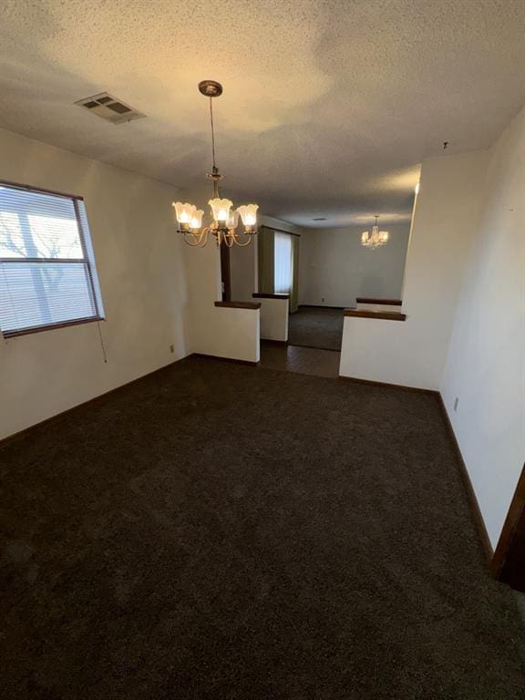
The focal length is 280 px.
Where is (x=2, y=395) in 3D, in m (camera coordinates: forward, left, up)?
(2.40, 2.26, -0.39)

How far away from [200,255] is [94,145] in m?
1.81

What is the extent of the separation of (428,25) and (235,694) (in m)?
2.83

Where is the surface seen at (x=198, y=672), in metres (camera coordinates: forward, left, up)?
(1.08, 0.25, -1.26)

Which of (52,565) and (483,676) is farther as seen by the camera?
(52,565)

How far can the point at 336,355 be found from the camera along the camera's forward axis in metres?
4.75

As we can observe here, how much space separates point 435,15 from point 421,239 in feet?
6.82

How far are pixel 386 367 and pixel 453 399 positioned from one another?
36.7 inches

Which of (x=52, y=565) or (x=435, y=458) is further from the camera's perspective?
(x=435, y=458)

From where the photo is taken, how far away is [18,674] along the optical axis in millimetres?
1072

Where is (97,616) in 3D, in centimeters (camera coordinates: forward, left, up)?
(125, 74, -120)

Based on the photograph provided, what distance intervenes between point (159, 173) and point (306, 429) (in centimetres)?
336

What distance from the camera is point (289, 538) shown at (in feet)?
5.29

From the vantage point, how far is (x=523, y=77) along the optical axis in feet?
5.10

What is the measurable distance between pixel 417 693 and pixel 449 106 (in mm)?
3080

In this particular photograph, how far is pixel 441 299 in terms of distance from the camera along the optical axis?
3.04 meters

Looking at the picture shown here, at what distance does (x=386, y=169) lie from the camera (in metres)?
3.12

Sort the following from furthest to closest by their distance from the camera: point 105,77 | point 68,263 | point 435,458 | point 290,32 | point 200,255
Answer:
point 200,255, point 68,263, point 435,458, point 105,77, point 290,32

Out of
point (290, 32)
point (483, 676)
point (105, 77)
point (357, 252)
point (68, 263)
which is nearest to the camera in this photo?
point (483, 676)

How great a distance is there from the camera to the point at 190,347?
465cm

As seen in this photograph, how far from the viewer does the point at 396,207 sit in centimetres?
539

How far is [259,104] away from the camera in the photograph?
1836 millimetres
